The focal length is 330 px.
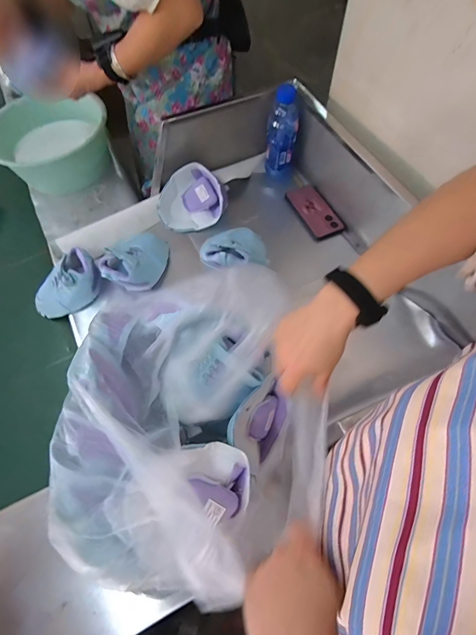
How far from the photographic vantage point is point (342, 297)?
13.19 inches

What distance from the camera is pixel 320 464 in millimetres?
355

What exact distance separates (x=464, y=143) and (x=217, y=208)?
490 millimetres

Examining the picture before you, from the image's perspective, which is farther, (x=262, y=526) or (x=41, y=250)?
(x=41, y=250)

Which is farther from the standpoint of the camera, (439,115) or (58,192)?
(58,192)

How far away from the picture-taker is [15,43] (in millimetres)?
739

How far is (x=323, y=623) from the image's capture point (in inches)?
9.38

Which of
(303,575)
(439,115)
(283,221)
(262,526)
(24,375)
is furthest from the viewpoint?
(283,221)

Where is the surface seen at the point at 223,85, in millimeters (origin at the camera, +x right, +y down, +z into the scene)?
(-37, -580, 817)

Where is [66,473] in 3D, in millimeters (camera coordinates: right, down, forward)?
(-209, 189, 397)

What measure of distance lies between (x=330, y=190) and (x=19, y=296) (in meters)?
0.774

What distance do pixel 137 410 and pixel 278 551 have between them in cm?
23.0

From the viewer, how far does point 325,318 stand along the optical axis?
35.4cm

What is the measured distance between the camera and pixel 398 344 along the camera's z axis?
24.71 inches

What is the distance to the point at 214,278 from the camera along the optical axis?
0.407 m

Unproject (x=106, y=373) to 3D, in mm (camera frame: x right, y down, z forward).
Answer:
(-173, 73, 430)

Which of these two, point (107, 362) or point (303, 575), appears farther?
point (107, 362)

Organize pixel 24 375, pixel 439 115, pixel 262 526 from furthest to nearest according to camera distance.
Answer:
pixel 24 375 > pixel 439 115 > pixel 262 526

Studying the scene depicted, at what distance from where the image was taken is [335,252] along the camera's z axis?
2.518 ft

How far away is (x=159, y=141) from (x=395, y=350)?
663mm

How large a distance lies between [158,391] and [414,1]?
68.4 cm

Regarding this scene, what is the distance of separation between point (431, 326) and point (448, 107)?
1.208ft

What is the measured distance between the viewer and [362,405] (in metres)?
0.553
